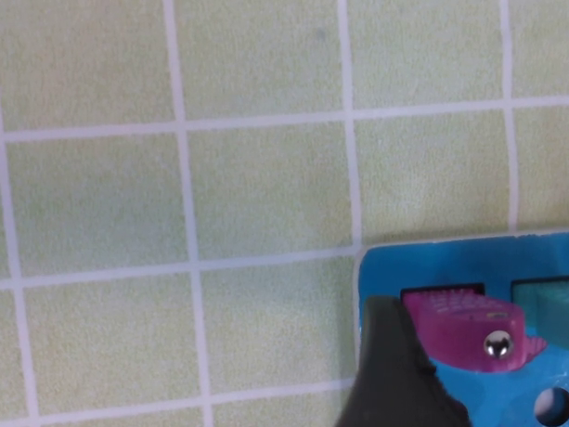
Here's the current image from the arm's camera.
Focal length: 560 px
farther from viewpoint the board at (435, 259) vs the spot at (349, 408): board at (435, 259)
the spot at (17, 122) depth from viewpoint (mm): 156
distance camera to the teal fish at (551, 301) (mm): 150
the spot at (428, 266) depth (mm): 162
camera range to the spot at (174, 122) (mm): 160
